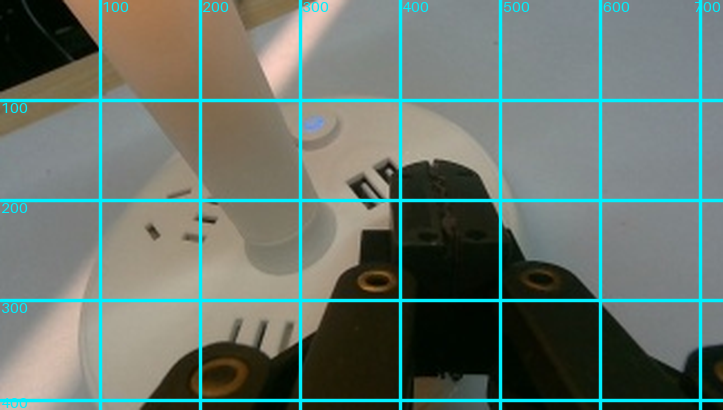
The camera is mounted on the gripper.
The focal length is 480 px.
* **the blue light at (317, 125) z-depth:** 15cm
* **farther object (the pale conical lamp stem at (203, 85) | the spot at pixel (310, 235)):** The spot at pixel (310, 235)
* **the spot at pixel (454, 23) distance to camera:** 23cm
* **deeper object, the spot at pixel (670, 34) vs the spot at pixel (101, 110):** The spot at pixel (101, 110)
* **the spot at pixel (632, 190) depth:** 15cm
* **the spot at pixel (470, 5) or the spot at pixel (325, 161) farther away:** The spot at pixel (470, 5)
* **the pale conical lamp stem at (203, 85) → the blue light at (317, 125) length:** 7cm
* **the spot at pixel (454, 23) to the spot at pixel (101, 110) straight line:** 18cm
